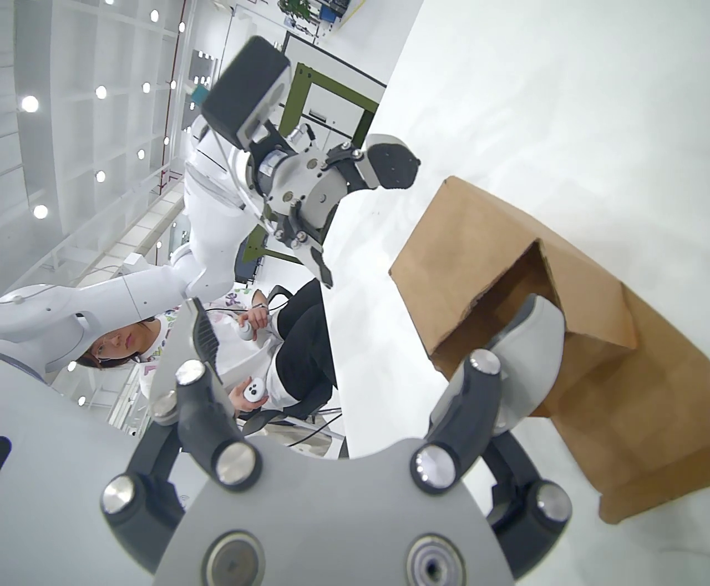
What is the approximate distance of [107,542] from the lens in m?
0.27

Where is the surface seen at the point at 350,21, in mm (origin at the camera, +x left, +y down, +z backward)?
(-50, -3172, -3096)

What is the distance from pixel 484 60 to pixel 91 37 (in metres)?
5.79

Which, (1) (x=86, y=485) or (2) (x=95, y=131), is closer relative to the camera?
(1) (x=86, y=485)

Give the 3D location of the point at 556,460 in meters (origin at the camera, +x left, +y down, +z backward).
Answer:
(-0.122, 0.106, -0.141)

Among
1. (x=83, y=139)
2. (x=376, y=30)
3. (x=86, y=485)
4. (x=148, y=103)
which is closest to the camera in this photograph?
(x=86, y=485)

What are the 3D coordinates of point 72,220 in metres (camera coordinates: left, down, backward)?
(4.548, -0.955, -4.114)

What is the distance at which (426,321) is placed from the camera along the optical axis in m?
0.15

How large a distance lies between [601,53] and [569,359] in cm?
20.3

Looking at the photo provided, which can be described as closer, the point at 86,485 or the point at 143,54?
the point at 86,485

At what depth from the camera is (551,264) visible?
99 mm

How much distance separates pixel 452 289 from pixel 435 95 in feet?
1.05

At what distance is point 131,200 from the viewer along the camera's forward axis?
5093mm

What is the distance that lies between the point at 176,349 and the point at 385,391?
0.28 metres

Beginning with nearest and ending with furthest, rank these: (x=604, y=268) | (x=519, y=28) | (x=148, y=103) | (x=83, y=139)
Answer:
(x=604, y=268)
(x=519, y=28)
(x=83, y=139)
(x=148, y=103)

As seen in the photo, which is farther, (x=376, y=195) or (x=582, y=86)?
(x=376, y=195)

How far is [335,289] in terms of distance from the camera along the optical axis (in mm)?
543

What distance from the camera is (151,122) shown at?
16.595 ft

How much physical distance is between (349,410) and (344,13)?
15.020ft

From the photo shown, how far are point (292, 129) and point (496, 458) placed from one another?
2.879 feet

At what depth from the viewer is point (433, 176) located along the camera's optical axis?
0.31 meters

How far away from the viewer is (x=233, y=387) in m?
0.87

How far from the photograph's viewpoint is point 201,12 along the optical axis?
442.6 centimetres
